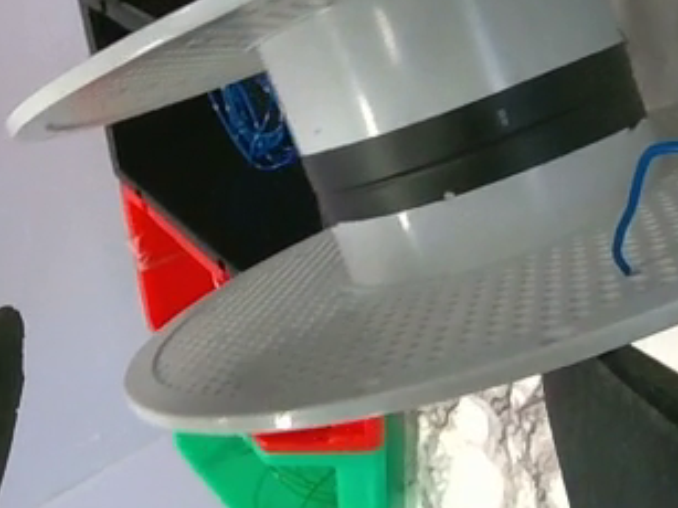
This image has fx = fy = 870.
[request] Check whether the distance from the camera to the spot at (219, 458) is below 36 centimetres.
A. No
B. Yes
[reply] A
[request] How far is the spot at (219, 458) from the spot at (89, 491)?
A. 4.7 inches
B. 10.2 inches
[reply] B
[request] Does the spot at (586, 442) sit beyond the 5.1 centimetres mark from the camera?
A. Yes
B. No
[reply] A
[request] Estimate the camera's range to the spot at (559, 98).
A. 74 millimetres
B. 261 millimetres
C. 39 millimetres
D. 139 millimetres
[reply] D
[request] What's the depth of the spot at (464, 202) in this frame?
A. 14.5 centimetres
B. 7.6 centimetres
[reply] A
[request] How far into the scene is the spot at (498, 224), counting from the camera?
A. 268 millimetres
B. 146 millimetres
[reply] B
